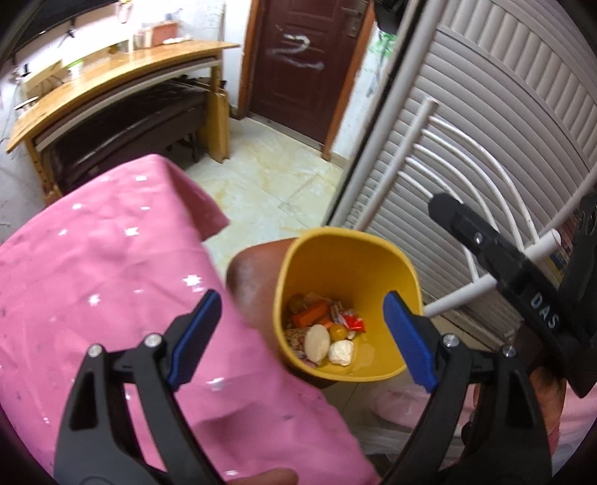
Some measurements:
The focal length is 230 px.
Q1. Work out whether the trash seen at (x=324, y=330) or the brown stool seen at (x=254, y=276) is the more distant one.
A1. the brown stool

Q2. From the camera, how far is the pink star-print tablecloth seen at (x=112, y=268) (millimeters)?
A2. ~141 mm

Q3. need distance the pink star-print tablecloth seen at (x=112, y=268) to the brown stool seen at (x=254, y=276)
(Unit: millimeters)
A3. ~401 mm

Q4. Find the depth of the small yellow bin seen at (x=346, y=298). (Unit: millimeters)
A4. ~492 mm

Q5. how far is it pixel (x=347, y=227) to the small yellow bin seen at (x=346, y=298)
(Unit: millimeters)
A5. ~580 mm

